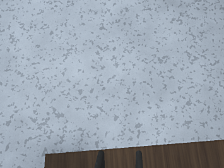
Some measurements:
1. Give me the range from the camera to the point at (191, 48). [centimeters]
Close to 28.2 cm.
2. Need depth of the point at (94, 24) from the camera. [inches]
It's about 11.8 in away.
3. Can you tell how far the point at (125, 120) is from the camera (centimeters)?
Somewhere near 24.8 cm.
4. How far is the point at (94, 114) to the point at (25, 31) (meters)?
Best guess: 0.155 m.
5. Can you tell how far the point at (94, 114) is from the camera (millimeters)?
251 mm, roughly.
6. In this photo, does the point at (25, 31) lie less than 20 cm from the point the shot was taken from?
No.
